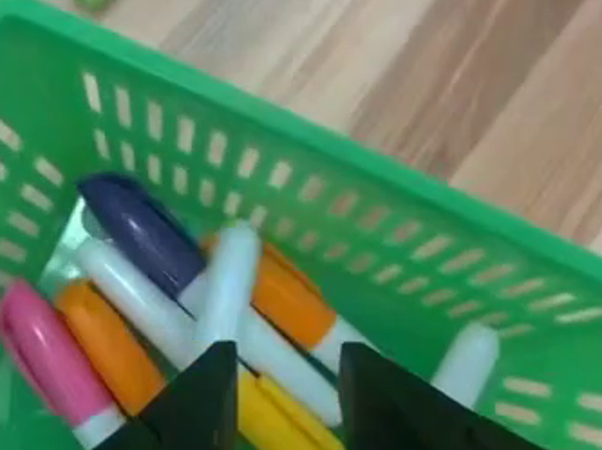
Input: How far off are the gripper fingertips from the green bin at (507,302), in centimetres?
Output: 5.4 cm
